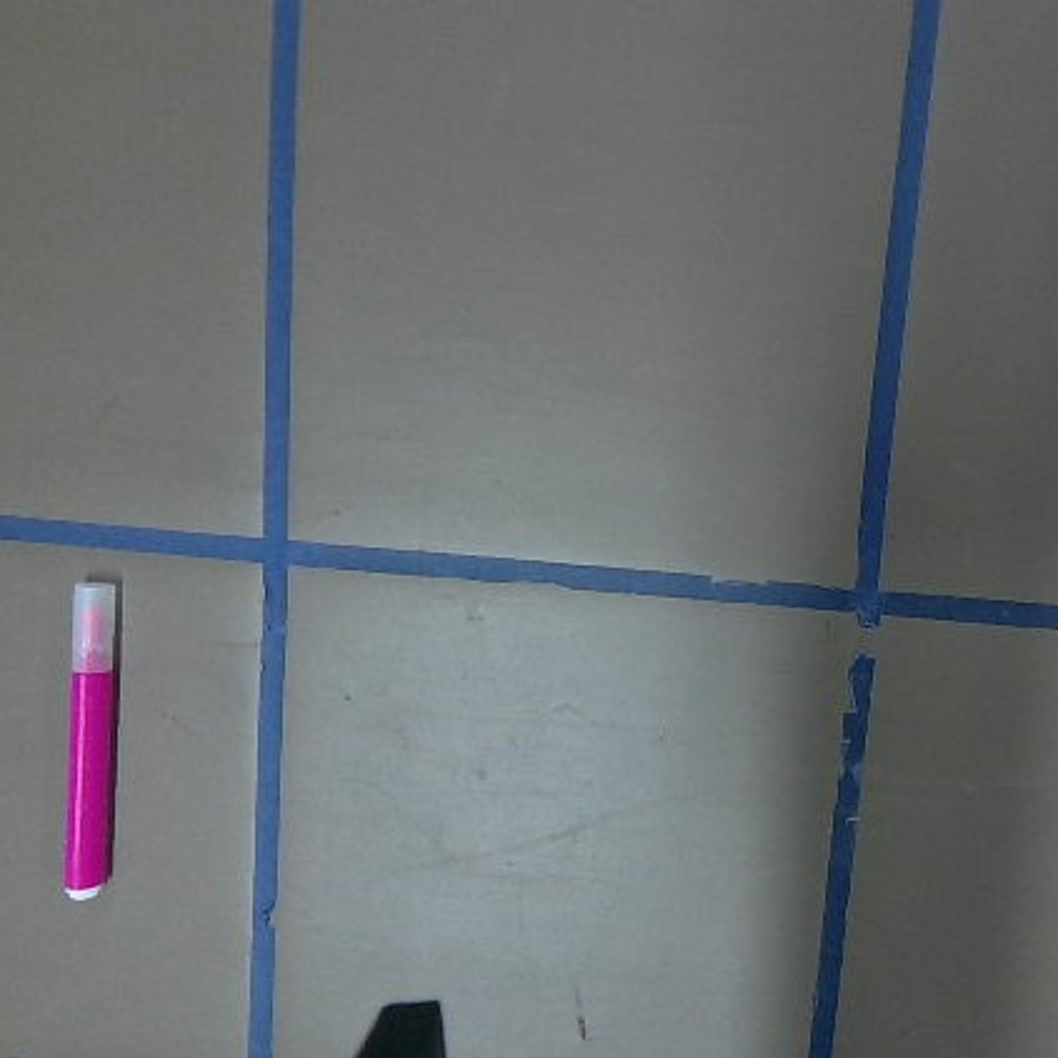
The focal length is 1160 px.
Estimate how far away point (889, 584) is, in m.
0.468
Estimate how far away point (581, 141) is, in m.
0.445
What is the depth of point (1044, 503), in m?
0.461
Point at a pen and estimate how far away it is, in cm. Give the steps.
Pixel: (91, 694)
Endpoints: (87, 899), (96, 584)
Apparent size = √((96 - 87)² + (899 - 584)²) = 315 px
Real size ≈ 13.4 cm
Distance from the camera = focal length × real size / apparent size = 1160 × 13.4 / 315 = 49.3 cm
